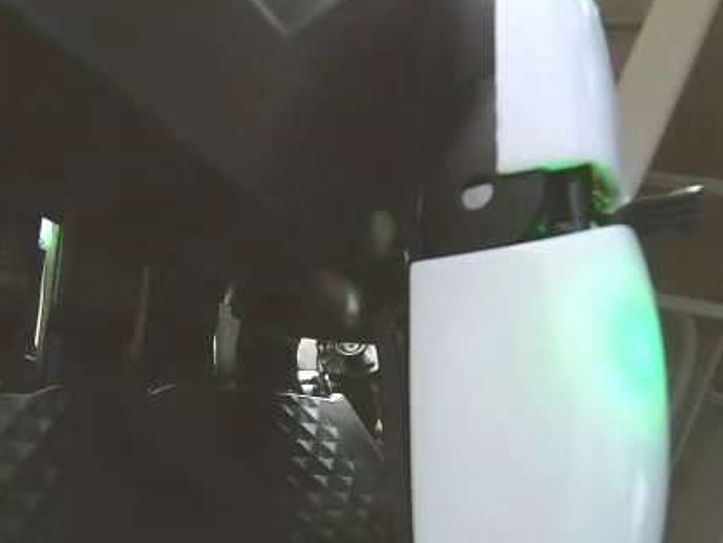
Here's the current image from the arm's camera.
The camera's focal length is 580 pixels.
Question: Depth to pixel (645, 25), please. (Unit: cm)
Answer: 194.9

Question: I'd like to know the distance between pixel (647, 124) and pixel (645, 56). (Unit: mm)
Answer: 222

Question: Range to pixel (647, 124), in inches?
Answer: 73.0

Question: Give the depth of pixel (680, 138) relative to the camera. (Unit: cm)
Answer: 192.9

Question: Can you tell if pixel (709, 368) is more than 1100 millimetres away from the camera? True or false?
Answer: true

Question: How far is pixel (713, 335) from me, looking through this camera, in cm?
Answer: 193.5

